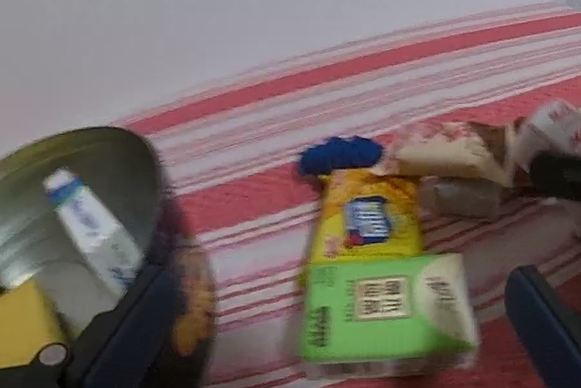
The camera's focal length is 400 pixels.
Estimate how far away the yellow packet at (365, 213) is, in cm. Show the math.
Physical size ≈ 4.9 cm
Edge pixels: (319, 218), (416, 209)
Apparent size = √((416 - 319)² + (218 - 209)²) = 97 px
Depth = focal length × physical size / apparent size = 400 × 4.9 / 97 = 20.2 cm
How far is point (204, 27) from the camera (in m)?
0.38
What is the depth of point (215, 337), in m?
0.16
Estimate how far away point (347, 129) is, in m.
0.28
